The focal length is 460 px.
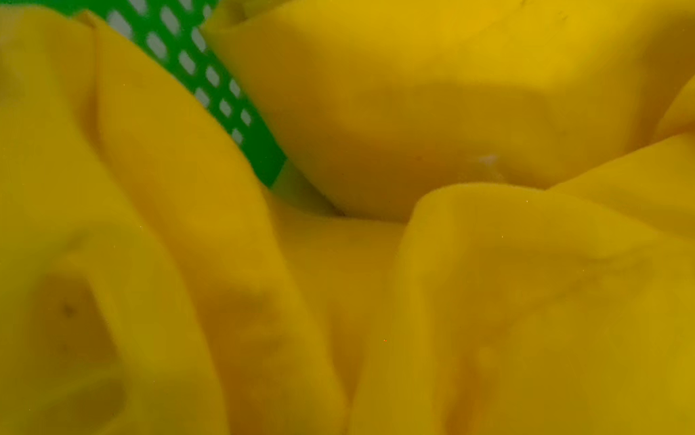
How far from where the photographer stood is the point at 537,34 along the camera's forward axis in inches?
4.35

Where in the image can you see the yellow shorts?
(516, 328)

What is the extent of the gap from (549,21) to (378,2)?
0.139 feet

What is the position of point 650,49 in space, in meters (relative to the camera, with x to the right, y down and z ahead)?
(0.077, -0.040, 0.109)

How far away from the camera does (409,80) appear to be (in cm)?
11.3

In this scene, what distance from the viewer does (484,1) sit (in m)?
0.109

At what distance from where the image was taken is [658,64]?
4.33 inches

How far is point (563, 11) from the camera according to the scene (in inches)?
4.29

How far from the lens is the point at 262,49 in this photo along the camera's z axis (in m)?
0.114

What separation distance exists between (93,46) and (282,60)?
0.133 feet

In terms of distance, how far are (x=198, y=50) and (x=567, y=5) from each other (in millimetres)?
100

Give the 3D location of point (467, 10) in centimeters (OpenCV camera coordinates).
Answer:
(3.0, -4.6, 10.9)

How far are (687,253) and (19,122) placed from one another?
114 millimetres

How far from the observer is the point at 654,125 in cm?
11.2

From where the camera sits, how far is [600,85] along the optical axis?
0.368 feet
